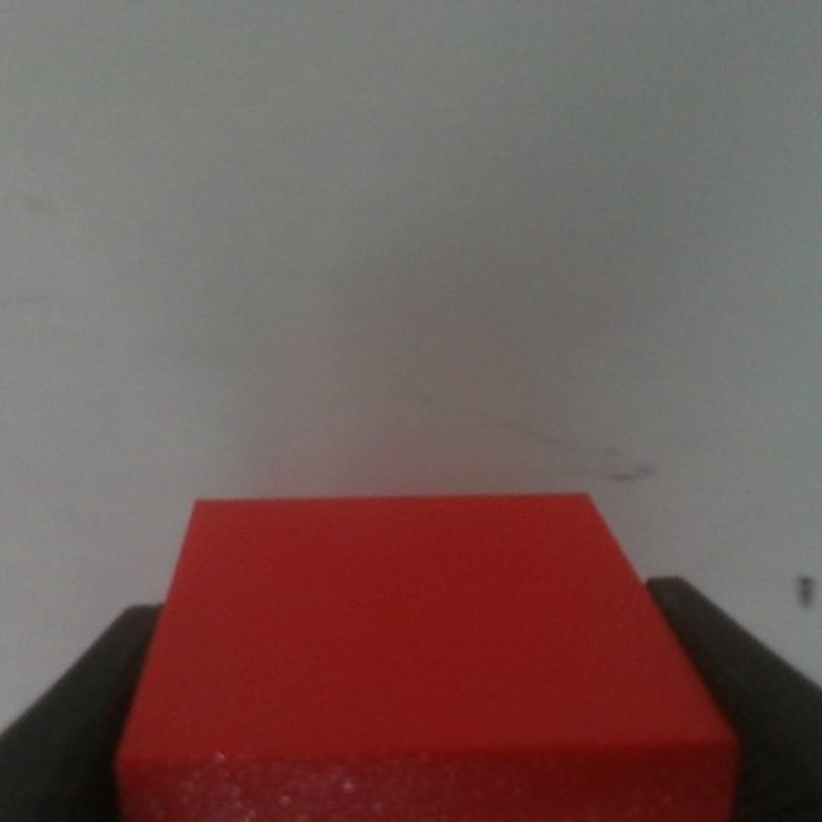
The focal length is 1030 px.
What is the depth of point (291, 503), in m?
0.14
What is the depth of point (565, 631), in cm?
10.7
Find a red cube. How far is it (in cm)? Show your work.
Pixel: (416, 663)
Edge pixels: (147, 658), (686, 658)
Apparent size = 686 - 147 = 539 px
True size ≈ 5.2 cm
Distance = focal length * true size / apparent size = 1030 * 5.2 / 539 = 9.9 cm
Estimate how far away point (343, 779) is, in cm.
8.6
